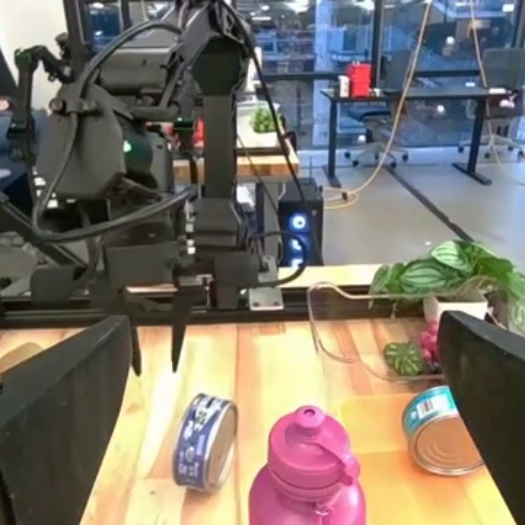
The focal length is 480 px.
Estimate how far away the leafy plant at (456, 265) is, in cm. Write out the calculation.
Real span ≈ 7.6 cm
Edges: (450, 297), (462, 241)
Apparent span = √((462 − 450)² + (297 − 241)²) = 57 px
Depth = focal length × real span ÷ apparent span = 480 × 7.6 ÷ 57 = 64.0 cm
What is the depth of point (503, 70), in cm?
416.6
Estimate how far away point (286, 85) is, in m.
4.22
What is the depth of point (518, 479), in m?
0.08
